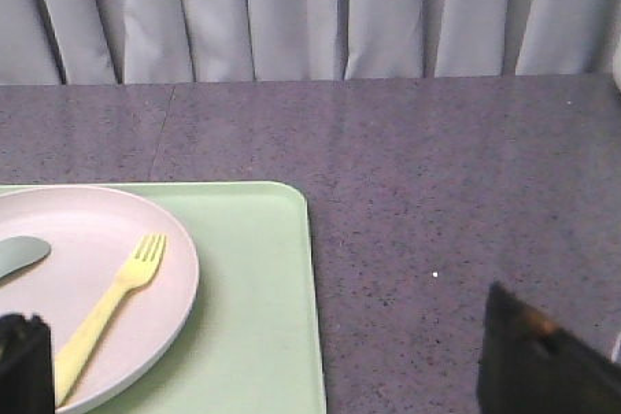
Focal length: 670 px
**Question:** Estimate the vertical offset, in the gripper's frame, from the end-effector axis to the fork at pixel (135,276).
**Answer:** For the arm to point straight at the fork at pixel (135,276), its up/down shift in gripper coordinates is 164 mm down.

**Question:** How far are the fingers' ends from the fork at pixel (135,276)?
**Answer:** Around 369 mm, I'd say.

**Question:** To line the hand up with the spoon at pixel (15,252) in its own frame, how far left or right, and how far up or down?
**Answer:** Shift 173 mm to the left and 155 mm down.

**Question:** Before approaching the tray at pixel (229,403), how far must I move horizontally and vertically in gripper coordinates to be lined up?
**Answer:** To line the gripper up with the tray at pixel (229,403) in its own frame, it should move 15 mm to the left and 191 mm down.

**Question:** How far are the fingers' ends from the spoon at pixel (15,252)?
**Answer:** Around 409 mm, I'd say.

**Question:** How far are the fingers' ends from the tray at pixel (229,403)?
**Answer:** Around 293 mm, I'd say.

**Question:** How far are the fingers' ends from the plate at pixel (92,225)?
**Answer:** Around 422 mm, I'd say.

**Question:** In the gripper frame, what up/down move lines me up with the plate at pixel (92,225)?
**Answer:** The gripper's vertical error to the plate at pixel (92,225), expressed in its own frame, is 150 mm down.

